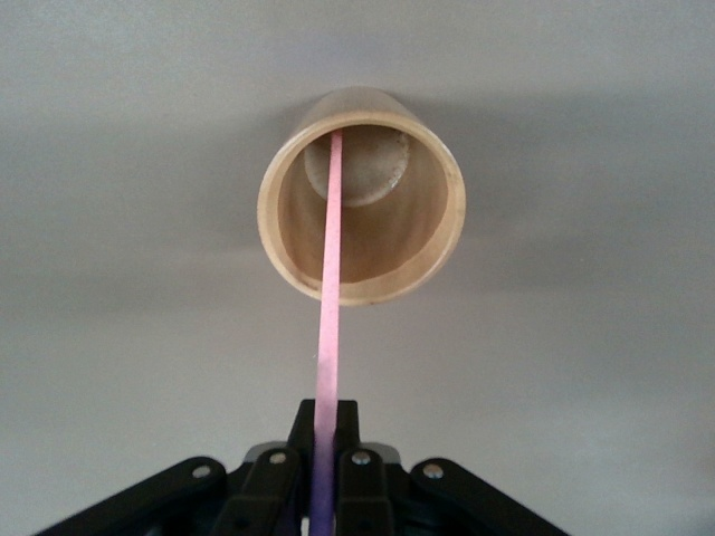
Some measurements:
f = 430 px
The estimated width of the tan cup at x=403, y=184 is 79 millimetres.
The distance between the lens and the tan cup at x=403, y=184 is 271 millimetres.
